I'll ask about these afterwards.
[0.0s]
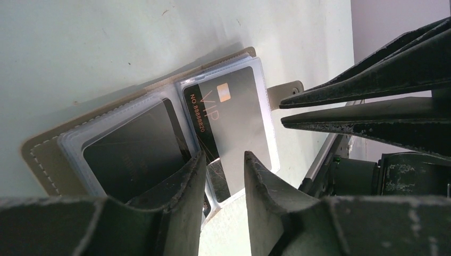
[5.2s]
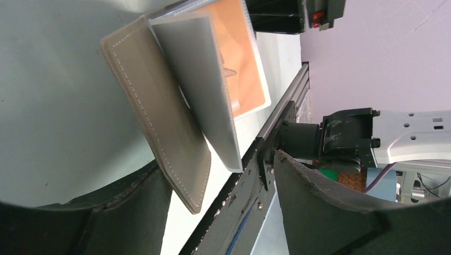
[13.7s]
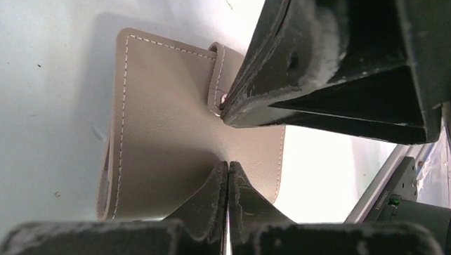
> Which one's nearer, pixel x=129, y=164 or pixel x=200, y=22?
pixel x=129, y=164
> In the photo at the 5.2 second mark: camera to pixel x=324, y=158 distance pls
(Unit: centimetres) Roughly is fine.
35
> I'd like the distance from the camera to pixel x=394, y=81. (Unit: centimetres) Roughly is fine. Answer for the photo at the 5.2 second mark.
56
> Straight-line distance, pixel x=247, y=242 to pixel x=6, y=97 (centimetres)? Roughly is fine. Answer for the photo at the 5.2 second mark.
30
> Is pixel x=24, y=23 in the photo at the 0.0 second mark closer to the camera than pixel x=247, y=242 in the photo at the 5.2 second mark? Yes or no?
yes
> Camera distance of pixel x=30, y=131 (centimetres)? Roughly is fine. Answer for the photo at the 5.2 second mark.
10
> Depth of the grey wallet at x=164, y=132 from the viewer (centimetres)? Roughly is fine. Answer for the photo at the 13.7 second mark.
13
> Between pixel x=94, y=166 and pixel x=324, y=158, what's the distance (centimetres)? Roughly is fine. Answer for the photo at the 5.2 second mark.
32
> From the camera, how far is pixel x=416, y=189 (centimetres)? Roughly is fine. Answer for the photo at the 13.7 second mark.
39
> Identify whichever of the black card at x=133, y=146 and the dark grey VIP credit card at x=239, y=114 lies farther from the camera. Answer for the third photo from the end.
dark grey VIP credit card
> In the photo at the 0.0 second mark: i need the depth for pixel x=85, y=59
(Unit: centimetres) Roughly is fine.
10
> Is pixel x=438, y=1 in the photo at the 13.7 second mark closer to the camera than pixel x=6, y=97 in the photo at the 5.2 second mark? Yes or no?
yes
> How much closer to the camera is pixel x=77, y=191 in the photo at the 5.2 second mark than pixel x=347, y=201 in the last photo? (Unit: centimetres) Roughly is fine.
17
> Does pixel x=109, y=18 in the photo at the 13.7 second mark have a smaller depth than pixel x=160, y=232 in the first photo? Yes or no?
no
